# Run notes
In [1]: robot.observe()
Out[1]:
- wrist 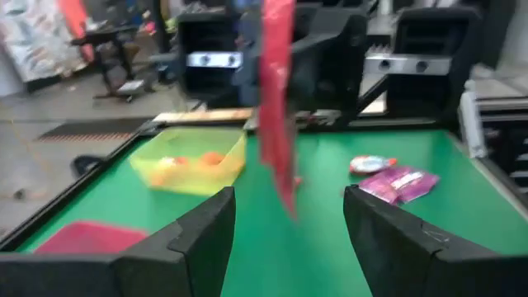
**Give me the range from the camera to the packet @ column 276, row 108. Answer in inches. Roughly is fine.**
Approx. 4 inches

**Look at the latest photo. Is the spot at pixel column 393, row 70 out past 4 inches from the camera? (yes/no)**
Yes

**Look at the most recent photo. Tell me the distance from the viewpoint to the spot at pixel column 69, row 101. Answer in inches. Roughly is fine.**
Approx. 172 inches

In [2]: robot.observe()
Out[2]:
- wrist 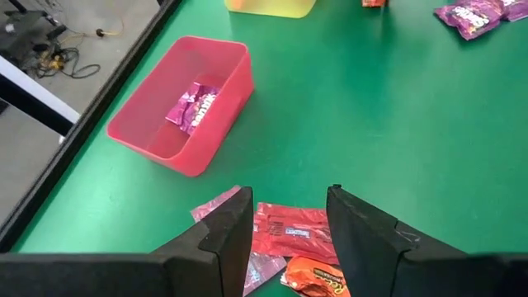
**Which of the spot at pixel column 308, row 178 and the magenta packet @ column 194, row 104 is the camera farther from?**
The magenta packet @ column 194, row 104

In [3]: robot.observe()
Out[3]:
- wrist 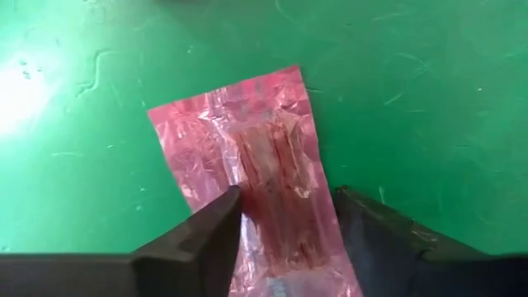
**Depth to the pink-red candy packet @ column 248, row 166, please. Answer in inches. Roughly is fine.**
Approx. 4 inches

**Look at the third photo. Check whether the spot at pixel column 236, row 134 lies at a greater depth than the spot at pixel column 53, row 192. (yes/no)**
No

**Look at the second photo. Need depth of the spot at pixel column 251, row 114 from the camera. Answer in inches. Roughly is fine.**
Approx. 15 inches

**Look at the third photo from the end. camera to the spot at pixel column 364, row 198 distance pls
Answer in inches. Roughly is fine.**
Approx. 4 inches

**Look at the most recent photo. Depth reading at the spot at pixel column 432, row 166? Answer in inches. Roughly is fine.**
Approx. 4 inches

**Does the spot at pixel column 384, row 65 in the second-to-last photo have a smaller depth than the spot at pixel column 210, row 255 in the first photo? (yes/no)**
No

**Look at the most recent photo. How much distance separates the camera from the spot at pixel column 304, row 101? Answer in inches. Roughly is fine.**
Approx. 4 inches

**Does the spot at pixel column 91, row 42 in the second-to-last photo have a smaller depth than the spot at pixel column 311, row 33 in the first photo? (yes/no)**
No

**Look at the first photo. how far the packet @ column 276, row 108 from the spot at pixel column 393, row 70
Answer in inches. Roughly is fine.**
Approx. 4 inches

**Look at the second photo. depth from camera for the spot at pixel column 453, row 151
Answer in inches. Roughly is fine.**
Approx. 11 inches

